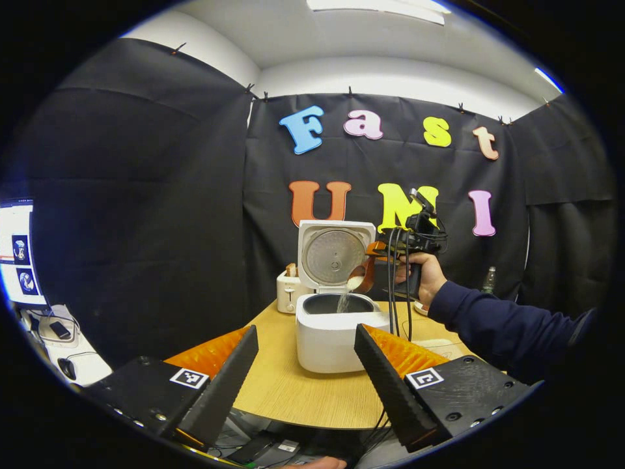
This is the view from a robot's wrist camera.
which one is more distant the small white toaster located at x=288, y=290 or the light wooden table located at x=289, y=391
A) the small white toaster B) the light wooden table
A)
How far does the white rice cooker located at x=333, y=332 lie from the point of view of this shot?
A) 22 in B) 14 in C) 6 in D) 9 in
B)
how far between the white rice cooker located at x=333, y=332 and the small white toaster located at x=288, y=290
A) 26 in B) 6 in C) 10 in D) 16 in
D)
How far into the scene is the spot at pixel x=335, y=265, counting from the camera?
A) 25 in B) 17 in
A)
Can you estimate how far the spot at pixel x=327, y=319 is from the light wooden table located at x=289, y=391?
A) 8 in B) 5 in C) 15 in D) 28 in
A)
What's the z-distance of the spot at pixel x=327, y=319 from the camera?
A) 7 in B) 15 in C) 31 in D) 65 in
B)
